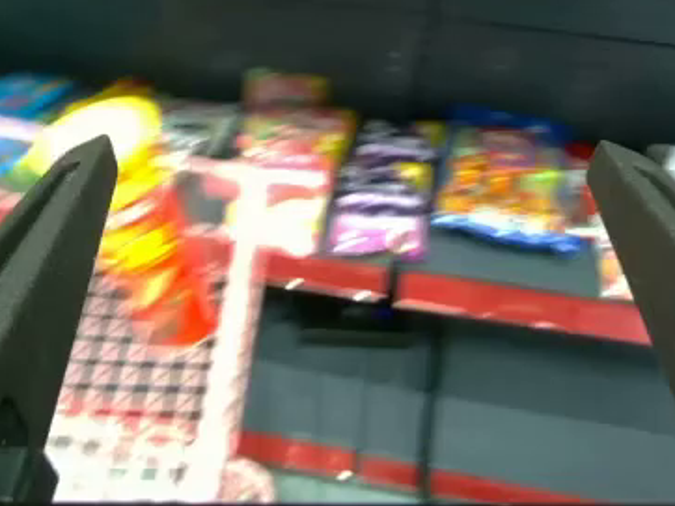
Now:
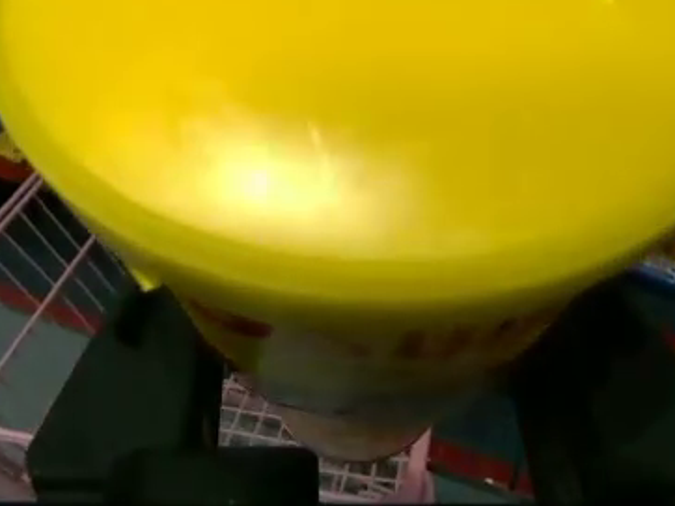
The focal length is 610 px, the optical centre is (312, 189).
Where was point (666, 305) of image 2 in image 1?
[495, 259]
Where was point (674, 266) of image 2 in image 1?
[501, 217]
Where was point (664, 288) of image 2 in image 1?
[492, 242]
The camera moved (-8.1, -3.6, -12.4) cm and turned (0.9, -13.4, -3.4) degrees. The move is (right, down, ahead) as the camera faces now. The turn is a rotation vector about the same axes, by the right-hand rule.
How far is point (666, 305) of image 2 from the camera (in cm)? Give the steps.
Same point in image 1: (495, 259)
Lens distortion: small
Corrected for the turn = (495, 259) rotated by (-0.9, 13.4, 3.4) degrees = (661, 293)
Shift in y = 293 − 305 = -12 px
Pixels from centre = 293 − 189 = 104 px
Depth = (focal length × move down − pixels from centre × move ahead) ÷ shift = (610 × (-3.6) − 104 × (-12.4)) ÷ (-12) = (-2196 − (-1289.6)) ÷ (-12) = -906.4 ÷ (-12) = 75.5 cm
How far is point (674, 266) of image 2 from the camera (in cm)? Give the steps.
Same point in image 1: (501, 217)
Lens distortion: small
Corrected for the turn = (501, 217) rotated by (-0.9, 13.4, 3.4) degrees = (671, 247)
Shift in y = 247 − 266 = -19 px
Pixels from centre = 247 − 189 = 58 px
Depth = (focal length × move down − pixels from centre × move ahead) ÷ shift = (610 × (-3.6) − 58 × (-12.4)) ÷ (-19) = (-2196 − (-719.2)) ÷ (-19) = -1476.8 ÷ (-19) = 77.7 cm
